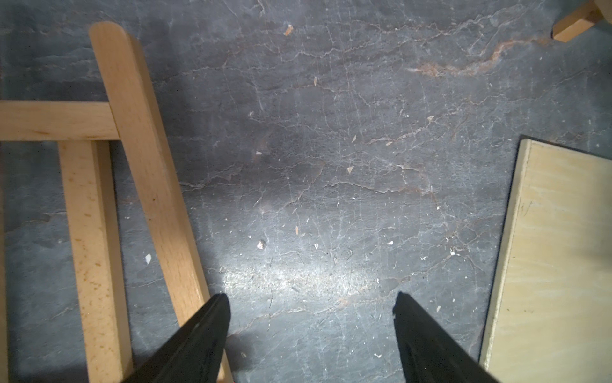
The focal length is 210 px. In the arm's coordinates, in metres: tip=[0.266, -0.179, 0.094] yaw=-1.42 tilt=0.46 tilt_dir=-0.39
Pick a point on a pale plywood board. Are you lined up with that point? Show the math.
Pale plywood board: pixel (547, 341)
Where the gripper would land: (285, 244)
Error right in the image ~ 0.293 m
Error up in the image ~ -0.127 m
Image right, in the arm's axes = (cos(yaw), sin(yaw)) = (cos(-1.42), sin(-1.42)) = (0.150, -0.989)
Image up, in the arm's axes = (-sin(yaw), cos(yaw)) = (0.989, 0.150)
Move = error right * image right + error up * image up = 0.293 * (0.150, -0.989) + (-0.127) * (0.989, 0.150) = (-0.082, -0.309) m
Target = tip + move = (0.266, -0.179) + (-0.082, -0.309) = (0.184, -0.488) m
Length of the move = sqrt((-0.082)**2 + (-0.309)**2) = 0.320 m
Lined up (within 0.02 m)? 0.320 >= 0.02, so no
